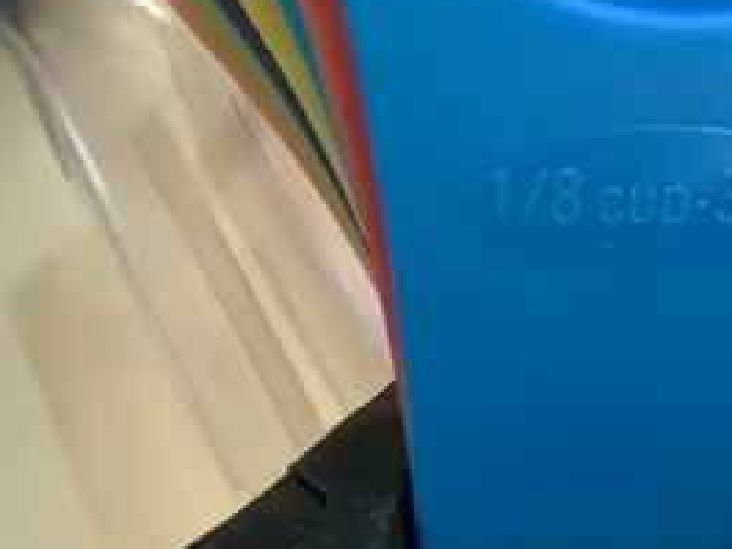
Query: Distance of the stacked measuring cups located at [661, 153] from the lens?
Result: 5.9 centimetres.
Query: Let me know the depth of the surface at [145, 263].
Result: 32.3 centimetres.
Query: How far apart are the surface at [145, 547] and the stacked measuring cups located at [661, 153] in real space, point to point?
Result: 28.0 centimetres.
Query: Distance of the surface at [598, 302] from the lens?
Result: 6.4 centimetres.
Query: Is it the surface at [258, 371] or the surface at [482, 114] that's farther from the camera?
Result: The surface at [258, 371].
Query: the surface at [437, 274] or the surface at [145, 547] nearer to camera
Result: The surface at [437, 274].
